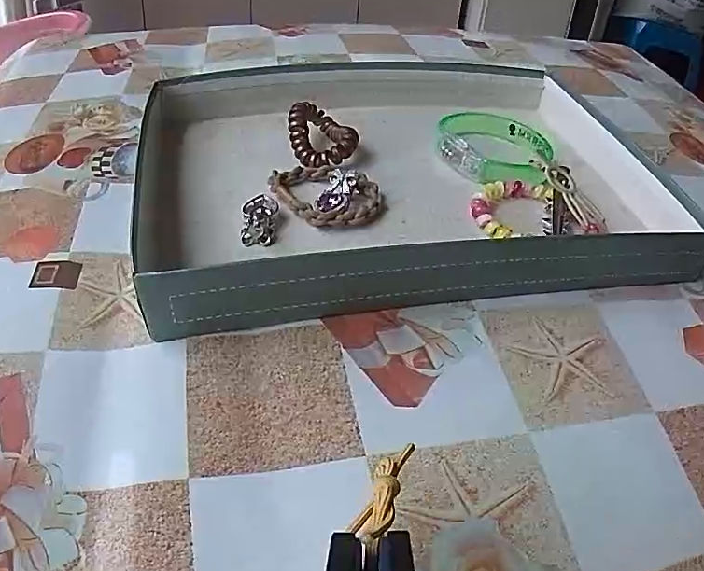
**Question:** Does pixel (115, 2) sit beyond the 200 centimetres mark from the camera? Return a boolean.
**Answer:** False

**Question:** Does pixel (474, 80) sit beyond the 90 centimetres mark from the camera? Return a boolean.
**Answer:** False

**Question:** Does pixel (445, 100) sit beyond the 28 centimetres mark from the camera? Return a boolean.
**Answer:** True

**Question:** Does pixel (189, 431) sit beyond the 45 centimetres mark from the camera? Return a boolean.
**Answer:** False

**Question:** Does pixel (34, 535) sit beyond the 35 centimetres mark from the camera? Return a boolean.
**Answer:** False

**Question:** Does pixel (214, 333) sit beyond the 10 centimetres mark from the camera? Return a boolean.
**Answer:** True

